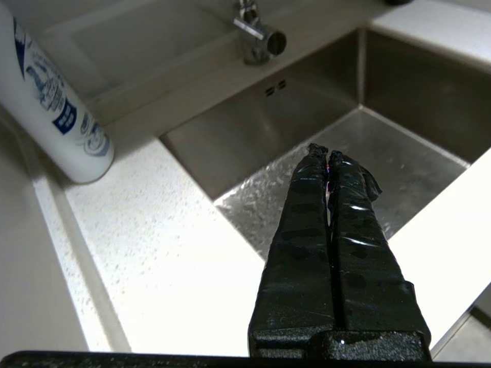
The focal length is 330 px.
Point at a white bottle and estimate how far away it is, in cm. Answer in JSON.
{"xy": [46, 91], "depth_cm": 39.4}
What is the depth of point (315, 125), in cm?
77.3
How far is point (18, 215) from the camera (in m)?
0.348
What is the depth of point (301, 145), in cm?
77.0
